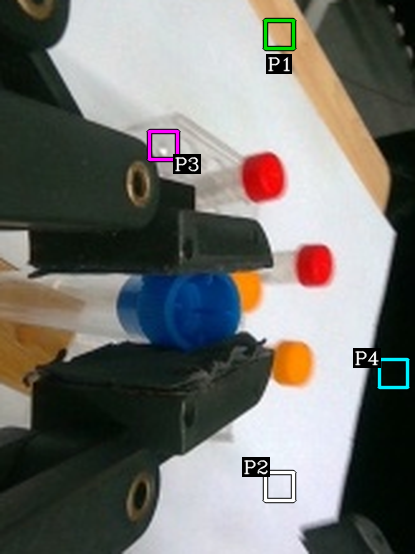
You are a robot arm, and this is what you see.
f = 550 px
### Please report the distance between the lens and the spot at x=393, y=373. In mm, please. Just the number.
1059

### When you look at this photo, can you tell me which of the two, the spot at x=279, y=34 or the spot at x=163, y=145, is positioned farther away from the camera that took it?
spot at x=279, y=34

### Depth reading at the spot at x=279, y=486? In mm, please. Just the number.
442

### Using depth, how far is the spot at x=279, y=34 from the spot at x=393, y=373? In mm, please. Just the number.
750

